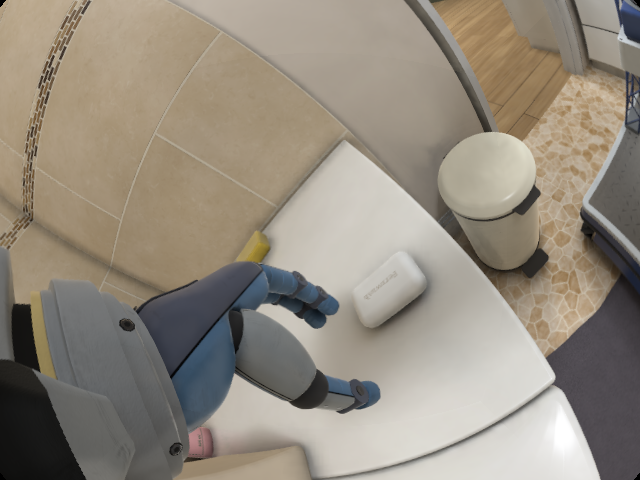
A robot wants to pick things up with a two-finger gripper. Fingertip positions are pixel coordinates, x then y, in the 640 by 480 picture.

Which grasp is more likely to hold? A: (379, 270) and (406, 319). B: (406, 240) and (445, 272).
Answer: A

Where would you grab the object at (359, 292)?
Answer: [[364, 276], [395, 335]]

